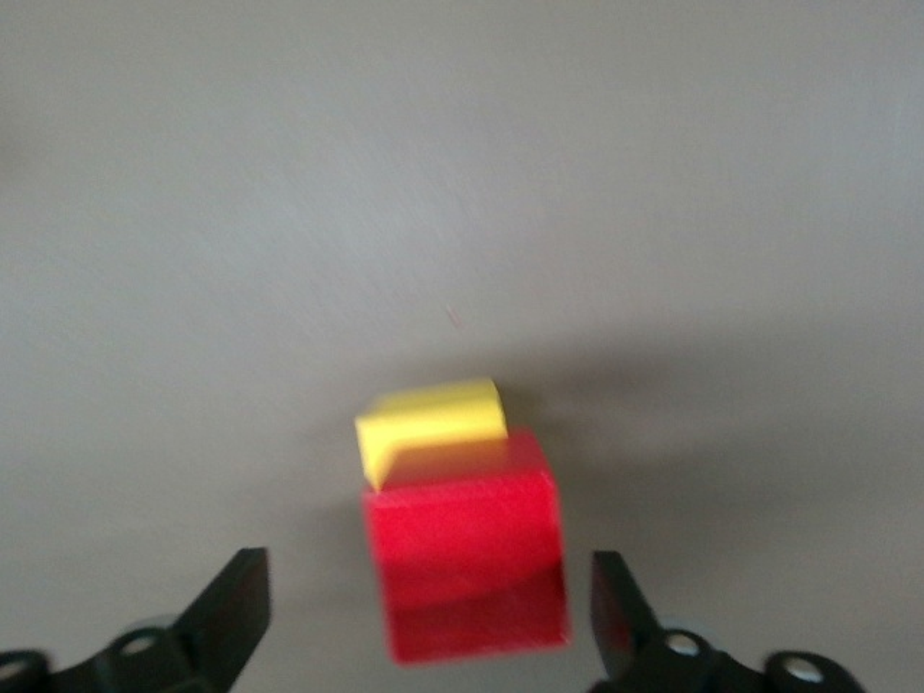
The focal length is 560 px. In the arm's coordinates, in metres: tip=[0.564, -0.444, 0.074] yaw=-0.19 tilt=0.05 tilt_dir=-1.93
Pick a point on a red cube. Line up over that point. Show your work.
Red cube: pixel (464, 543)
Where the gripper would land: (431, 564)
Offset right in the picture: about 0.010 m
Offset up in the picture: about 0.008 m
Picture right, in the arm's axes = (cos(yaw), sin(yaw)) = (cos(-0.19), sin(-0.19)) = (0.982, -0.189)
Picture up, in the arm's axes = (-sin(yaw), cos(yaw)) = (0.189, 0.982)
Move = offset right * picture right + offset up * picture up = 0.010 * (0.982, -0.189) + 0.008 * (0.189, 0.982) = (0.011, 0.006) m
New position = tip + move = (0.564, -0.444) + (0.011, 0.006) = (0.575, -0.438) m
Length of the move = sqrt(0.011^2 + 0.006^2) = 0.013 m
Lined up before moving (within 0.02 m)? 0.013 < 0.02, so yes
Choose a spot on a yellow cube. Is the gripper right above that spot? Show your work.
Yellow cube: pixel (429, 422)
Where the gripper would land: (431, 564)
Offset right in the picture: about -0.004 m
Offset up in the picture: about 0.030 m
Picture right, in the arm's axes = (cos(yaw), sin(yaw)) = (cos(-0.19), sin(-0.19)) = (0.982, -0.189)
Picture up, in the arm's axes = (-sin(yaw), cos(yaw)) = (0.189, 0.982)
Move = offset right * picture right + offset up * picture up = -0.004 * (0.982, -0.189) + 0.030 * (0.189, 0.982) = (0.002, 0.030) m
New position = tip + move = (0.564, -0.444) + (0.002, 0.030) = (0.566, -0.414) m
Length of the move = sqrt(0.002^2 + 0.030^2) = 0.030 m
Lined up (within 0.02 m)? 0.030 >= 0.02, so no
